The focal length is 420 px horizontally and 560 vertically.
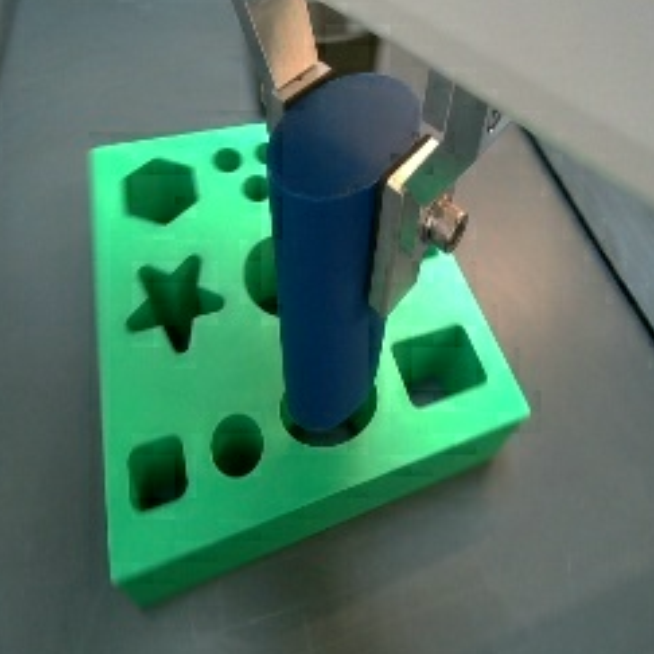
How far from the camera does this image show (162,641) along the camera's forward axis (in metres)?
0.215

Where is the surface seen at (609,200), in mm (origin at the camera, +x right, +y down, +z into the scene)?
(277, -93, 415)

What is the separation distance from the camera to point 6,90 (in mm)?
392

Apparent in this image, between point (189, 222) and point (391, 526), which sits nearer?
point (391, 526)

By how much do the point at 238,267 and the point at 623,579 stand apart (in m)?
0.280

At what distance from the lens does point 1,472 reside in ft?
0.787

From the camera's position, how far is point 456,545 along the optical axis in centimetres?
25.8

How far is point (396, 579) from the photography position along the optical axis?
24.4cm

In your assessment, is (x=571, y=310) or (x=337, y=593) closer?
(x=337, y=593)

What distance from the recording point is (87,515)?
236 millimetres

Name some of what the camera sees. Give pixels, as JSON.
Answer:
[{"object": "green block", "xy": [173, 496]}]

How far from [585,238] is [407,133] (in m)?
0.354

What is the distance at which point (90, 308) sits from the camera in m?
0.297

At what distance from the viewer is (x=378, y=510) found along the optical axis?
0.855ft

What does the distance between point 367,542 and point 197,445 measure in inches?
4.35

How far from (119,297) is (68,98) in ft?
0.823

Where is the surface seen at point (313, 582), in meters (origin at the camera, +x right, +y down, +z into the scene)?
(-0.008, 0.108, 0.237)

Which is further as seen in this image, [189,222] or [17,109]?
[17,109]
